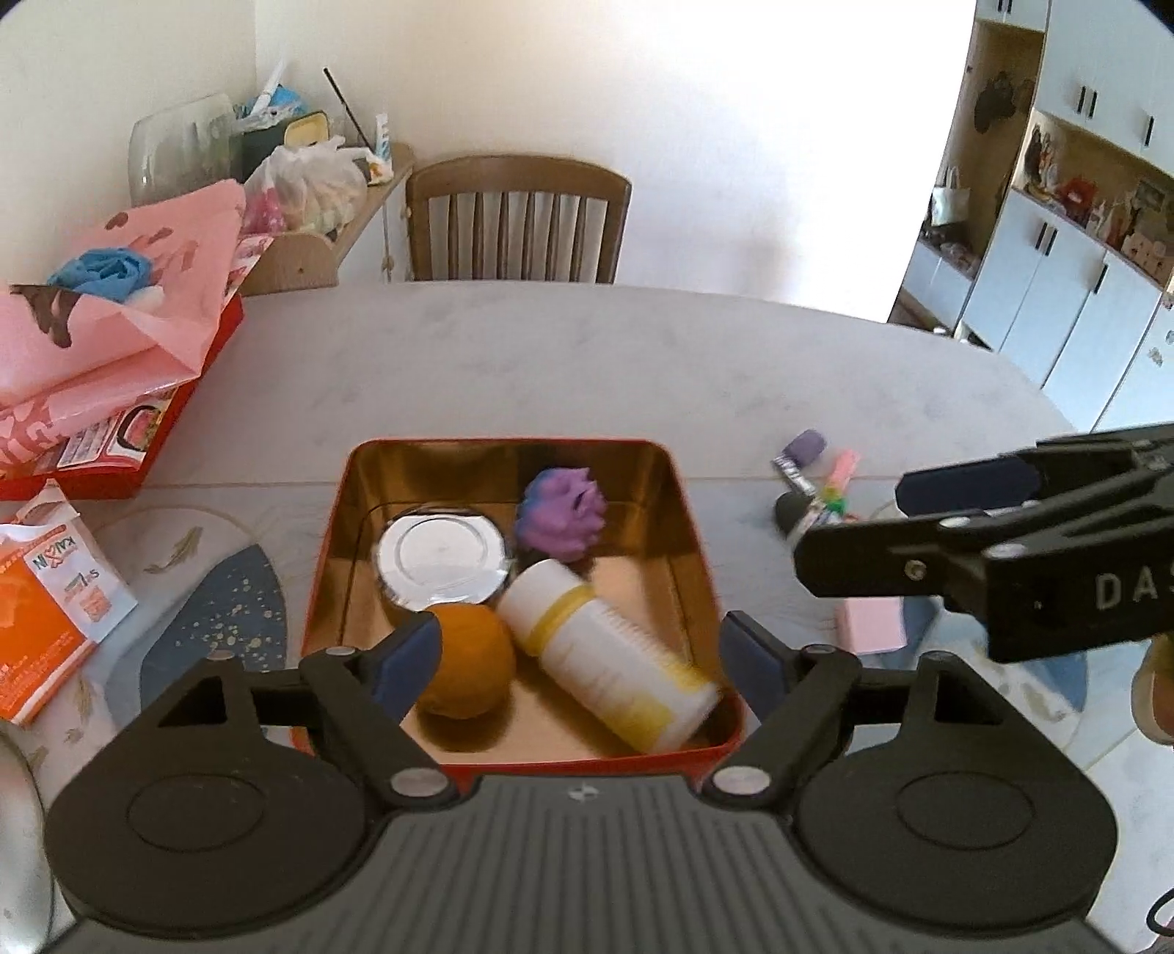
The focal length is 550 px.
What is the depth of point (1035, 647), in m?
0.071
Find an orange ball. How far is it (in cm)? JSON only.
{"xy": [466, 663], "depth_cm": 21.6}
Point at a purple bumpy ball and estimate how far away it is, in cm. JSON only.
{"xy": [562, 509], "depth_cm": 28.4}
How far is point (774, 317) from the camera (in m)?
0.589
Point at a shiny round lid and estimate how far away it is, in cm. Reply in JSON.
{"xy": [440, 558], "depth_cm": 28.0}
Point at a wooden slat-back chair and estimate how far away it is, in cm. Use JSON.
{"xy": [519, 174], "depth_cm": 97.2}
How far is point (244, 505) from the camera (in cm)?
32.8
